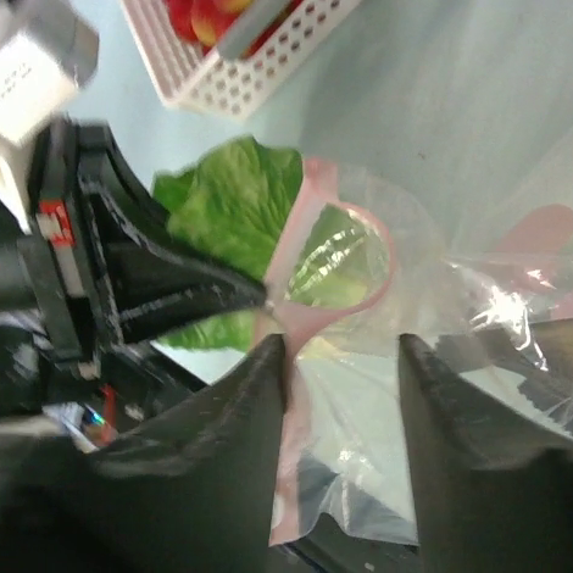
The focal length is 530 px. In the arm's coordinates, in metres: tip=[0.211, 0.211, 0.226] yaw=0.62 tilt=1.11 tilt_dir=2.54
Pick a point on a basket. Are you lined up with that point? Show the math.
Basket: at (209, 84)
Going straight down, the gripper lands at: (530, 343)
Error right in the image ~ -0.216 m
Error up in the image ~ 0.196 m
Image right, in the arm's axes = (cos(yaw), sin(yaw)) = (cos(0.62), sin(0.62)) = (0.814, 0.581)
Image up, in the arm's axes = (-sin(yaw), cos(yaw)) = (-0.581, 0.814)
Move = error right * image right + error up * image up = -0.216 * (0.814, 0.581) + 0.196 * (-0.581, 0.814) = (-0.290, 0.034) m
Target = tip + move = (0.211, 0.211) + (-0.290, 0.034) = (-0.079, 0.245) m
Distance to move = sqrt((-0.290)**2 + 0.034**2) = 0.292 m
Lined up (within 0.02 m)? 0.292 >= 0.02, so no
